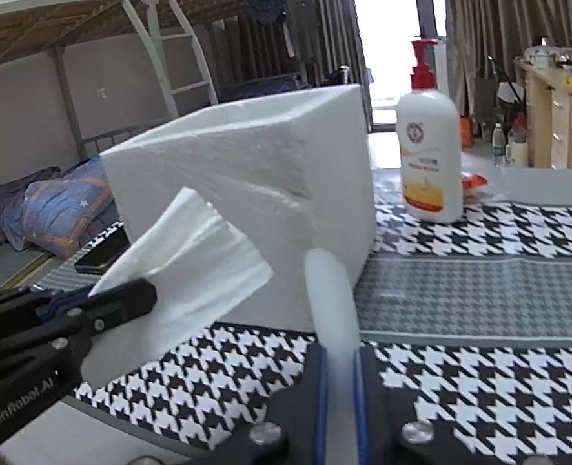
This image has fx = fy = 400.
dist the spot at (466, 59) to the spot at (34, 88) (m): 3.4
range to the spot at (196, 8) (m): 2.6
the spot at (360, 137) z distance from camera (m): 0.3
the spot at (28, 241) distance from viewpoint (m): 1.5
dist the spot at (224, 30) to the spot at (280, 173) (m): 4.3
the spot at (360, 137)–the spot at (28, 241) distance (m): 1.7
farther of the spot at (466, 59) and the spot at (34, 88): spot at (466, 59)
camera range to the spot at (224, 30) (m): 3.8
